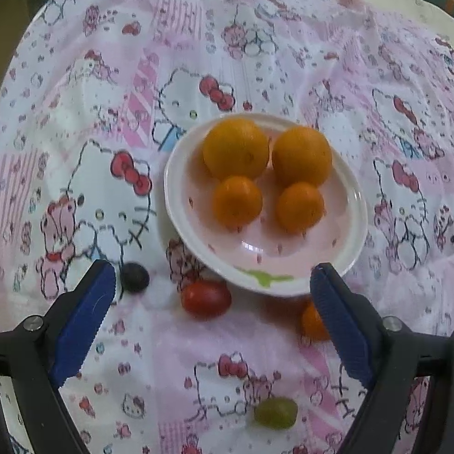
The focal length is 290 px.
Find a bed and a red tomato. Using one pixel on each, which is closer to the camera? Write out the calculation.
Bed: pixel (303, 45), depth ≈ 43.0 cm
Red tomato: pixel (206, 298), depth ≈ 19.5 cm
Compare the depths: 19.5 < 43.0
Closer to the camera: red tomato
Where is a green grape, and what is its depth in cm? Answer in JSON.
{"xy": [275, 414], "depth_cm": 15.2}
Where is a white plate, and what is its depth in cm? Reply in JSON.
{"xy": [351, 235], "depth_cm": 24.5}
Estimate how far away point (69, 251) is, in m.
0.196
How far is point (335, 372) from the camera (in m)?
0.190
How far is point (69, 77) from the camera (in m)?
0.286
